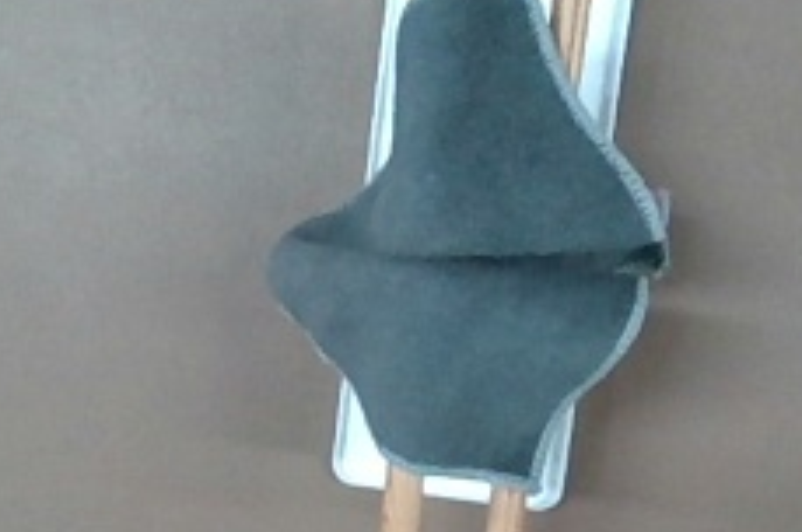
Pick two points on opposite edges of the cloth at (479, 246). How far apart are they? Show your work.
Real size: about 14.5 cm
Edges: (375, 439), (568, 83)
Apparent size = sqrt((568 - 375)^2 + (439 - 83)^2) = 405 px
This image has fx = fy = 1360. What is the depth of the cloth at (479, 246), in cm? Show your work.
Distance = focal length * real size / apparent size = 1360 * 14.5 / 405 = 48.7 cm
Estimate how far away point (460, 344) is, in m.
0.494
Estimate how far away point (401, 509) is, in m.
0.503
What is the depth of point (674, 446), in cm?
62.1
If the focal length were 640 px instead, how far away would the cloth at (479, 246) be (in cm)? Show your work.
Distance = focal length * real size / apparent size = 640 * 14.5 / 405 = 22.9 cm
